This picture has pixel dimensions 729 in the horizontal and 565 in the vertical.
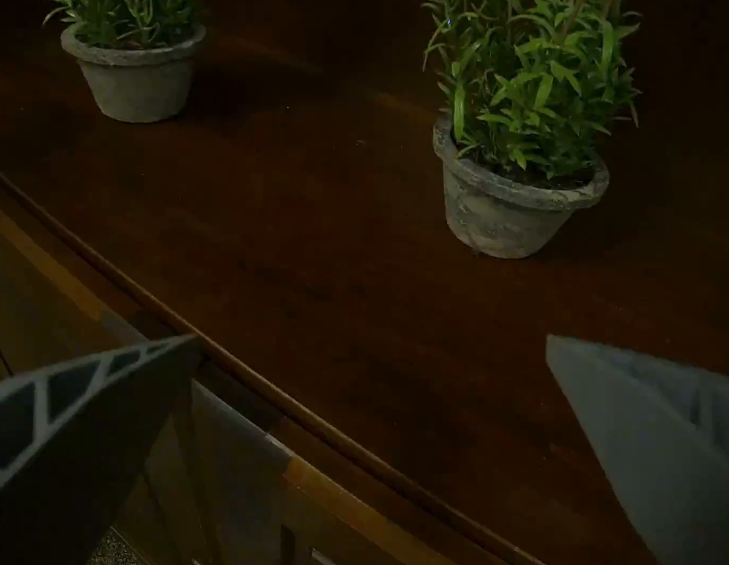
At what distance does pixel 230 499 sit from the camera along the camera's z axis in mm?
286

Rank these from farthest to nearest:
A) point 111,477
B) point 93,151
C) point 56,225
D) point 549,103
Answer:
1. point 93,151
2. point 56,225
3. point 549,103
4. point 111,477

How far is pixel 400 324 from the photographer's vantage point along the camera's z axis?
260 millimetres

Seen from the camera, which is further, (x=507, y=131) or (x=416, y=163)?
(x=416, y=163)

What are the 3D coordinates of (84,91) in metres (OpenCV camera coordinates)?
(-0.228, -0.150, 0.390)

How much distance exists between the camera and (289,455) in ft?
0.717

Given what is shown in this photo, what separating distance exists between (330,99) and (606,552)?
1.201 feet

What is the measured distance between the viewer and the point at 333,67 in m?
0.456

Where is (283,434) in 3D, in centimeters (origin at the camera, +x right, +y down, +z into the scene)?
(-3.4, 6.4, 22.3)

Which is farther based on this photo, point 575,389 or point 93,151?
point 93,151

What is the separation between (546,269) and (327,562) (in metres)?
0.194

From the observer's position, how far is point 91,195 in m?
0.301

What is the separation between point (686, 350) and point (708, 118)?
16.0 centimetres

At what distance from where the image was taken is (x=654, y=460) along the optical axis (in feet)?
0.266

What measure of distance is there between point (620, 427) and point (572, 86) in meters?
0.179

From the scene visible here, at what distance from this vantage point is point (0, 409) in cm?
6.9

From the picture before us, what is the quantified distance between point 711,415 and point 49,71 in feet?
1.654

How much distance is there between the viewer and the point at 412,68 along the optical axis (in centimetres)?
41.2

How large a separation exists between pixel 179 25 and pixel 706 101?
35.8 cm

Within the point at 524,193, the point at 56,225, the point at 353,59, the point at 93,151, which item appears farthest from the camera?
the point at 353,59

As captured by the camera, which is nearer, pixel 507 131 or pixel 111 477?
pixel 111 477

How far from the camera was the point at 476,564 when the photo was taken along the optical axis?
7.61 inches

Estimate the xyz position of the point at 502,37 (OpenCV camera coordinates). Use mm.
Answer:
(68, -118, 236)
